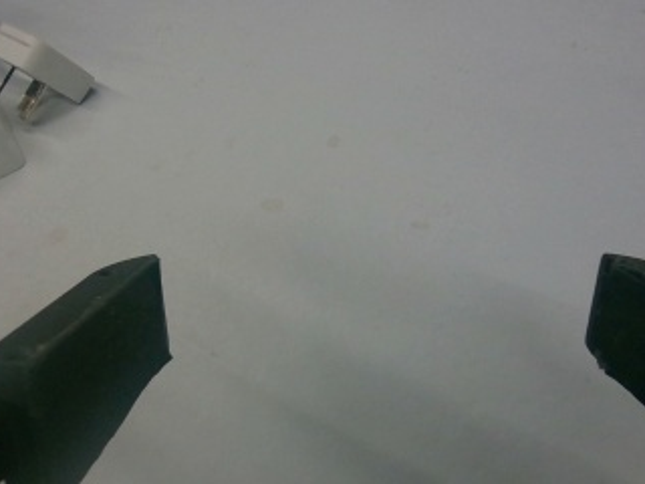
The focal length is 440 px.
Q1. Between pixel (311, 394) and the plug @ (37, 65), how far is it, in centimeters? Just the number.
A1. 20.1

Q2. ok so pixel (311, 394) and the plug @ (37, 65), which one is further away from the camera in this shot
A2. plug @ (37, 65)

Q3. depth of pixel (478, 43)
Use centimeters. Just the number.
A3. 23.1

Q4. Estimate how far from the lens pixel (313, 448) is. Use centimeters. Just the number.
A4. 12.1

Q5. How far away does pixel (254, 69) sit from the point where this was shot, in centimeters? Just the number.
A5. 24.0

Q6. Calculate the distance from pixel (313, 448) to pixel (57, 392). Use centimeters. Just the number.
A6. 7.8

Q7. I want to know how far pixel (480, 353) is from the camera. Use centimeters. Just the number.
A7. 13.2

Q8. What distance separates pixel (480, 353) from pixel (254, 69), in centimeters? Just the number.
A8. 18.8

